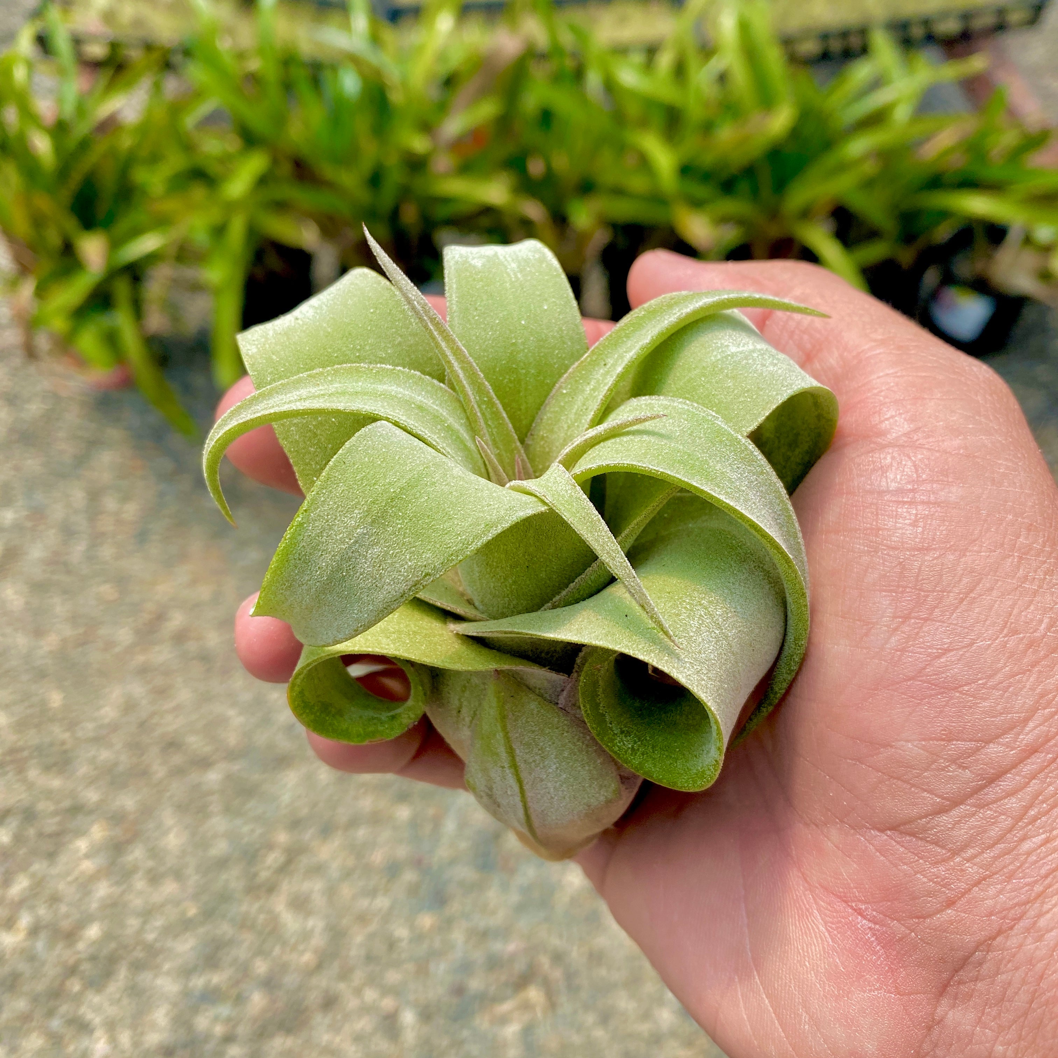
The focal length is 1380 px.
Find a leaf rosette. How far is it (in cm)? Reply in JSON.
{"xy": [537, 528], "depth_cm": 21.6}
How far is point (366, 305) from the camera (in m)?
0.24
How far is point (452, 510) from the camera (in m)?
0.19
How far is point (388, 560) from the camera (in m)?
0.19
